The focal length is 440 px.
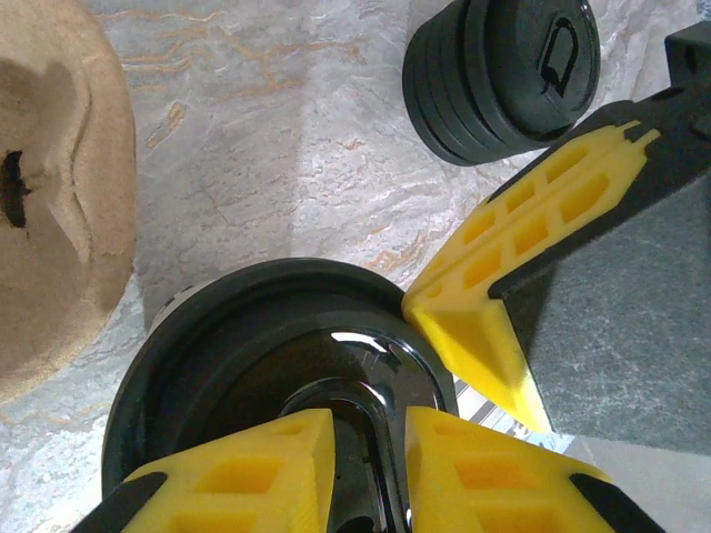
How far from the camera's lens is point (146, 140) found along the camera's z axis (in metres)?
0.181

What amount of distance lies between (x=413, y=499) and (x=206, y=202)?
15.9cm

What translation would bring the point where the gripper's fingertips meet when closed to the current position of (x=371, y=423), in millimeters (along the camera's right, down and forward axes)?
(1, 0, 5)

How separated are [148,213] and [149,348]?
0.112 metres

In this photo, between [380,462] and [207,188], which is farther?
[207,188]

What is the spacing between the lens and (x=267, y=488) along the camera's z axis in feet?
0.221

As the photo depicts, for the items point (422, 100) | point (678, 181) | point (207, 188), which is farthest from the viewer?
point (422, 100)

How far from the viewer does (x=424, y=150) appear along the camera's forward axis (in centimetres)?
25.3

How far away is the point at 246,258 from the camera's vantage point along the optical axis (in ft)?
0.674

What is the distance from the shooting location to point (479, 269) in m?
0.093

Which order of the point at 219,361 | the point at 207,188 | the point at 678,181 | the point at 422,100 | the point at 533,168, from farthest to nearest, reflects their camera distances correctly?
the point at 422,100
the point at 207,188
the point at 533,168
the point at 219,361
the point at 678,181

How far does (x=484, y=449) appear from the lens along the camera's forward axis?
70 mm

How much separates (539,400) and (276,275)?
0.063m

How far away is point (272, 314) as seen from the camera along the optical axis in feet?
0.312

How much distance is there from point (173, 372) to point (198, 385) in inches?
0.42

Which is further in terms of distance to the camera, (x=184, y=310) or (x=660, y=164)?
(x=184, y=310)

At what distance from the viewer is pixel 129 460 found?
84 millimetres

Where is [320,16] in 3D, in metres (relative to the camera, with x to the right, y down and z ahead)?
(-0.020, -0.126, 0.216)

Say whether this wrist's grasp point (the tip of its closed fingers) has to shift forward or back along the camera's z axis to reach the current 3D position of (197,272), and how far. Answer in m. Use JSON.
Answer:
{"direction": "forward", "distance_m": 0.102}

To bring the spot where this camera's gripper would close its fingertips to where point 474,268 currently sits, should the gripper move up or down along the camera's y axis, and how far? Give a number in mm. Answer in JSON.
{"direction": "up", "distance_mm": 35}

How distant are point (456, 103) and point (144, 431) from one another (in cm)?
19.5

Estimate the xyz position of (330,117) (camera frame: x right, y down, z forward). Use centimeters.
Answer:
(-1.6, -7.7, 22.3)

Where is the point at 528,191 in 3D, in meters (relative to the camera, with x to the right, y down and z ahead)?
(0.038, -0.017, 0.100)

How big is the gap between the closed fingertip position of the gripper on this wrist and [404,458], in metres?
0.018

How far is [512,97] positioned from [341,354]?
0.525 feet

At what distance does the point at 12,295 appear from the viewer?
112 millimetres

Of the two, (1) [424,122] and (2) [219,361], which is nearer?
(2) [219,361]
